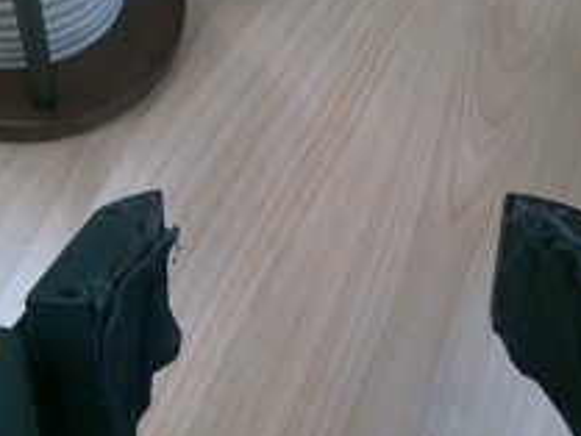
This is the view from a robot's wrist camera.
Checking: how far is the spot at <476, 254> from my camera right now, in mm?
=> It's roughly 212 millimetres from the lens.
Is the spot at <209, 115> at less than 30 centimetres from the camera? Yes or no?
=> yes
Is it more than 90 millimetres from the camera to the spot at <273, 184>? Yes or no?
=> yes
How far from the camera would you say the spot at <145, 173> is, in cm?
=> That's 19.5 centimetres.
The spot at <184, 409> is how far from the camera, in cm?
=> Looks like 16.9 centimetres.
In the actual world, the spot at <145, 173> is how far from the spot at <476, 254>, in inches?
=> That's roughly 4.6 inches.
